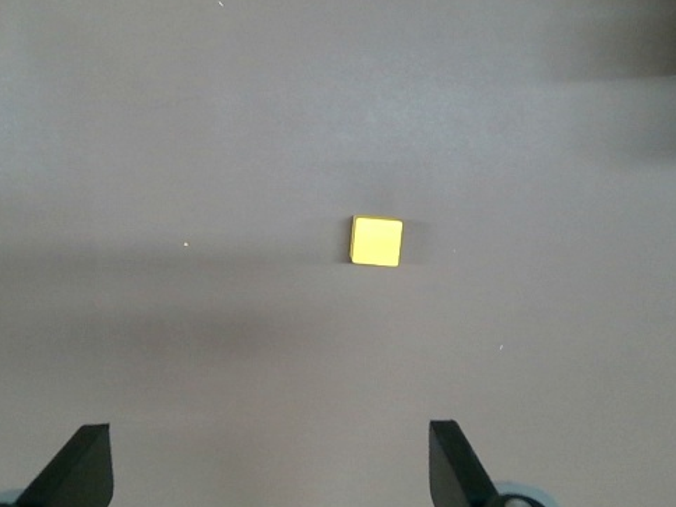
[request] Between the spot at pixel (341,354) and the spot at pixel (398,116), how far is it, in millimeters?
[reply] 285 mm
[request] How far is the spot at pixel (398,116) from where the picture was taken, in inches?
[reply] 24.0 in
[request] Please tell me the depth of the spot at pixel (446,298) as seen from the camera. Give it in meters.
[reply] 0.644 m
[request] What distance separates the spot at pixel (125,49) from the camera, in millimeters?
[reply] 589 mm
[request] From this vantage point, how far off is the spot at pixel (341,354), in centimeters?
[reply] 65.1 cm
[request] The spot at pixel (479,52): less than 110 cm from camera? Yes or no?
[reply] Yes
